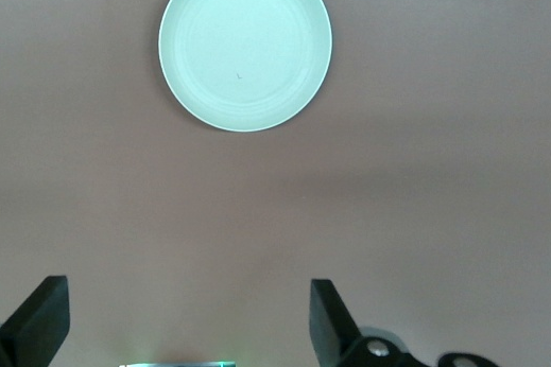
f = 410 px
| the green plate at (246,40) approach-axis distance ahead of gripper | 401 mm. |
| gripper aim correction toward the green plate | 50 mm right; 144 mm up. |
